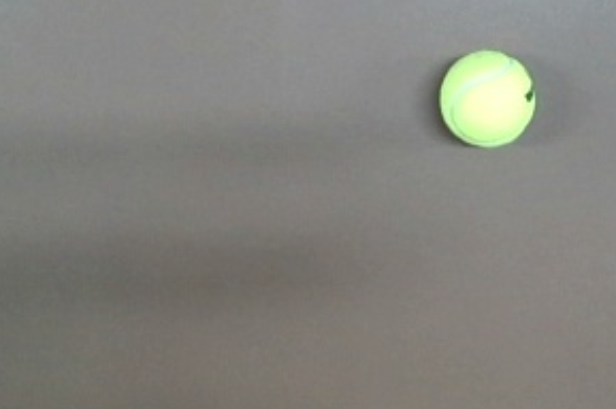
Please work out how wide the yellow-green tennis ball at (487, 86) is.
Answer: around 2.6 in
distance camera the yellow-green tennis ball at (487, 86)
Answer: around 21.9 in
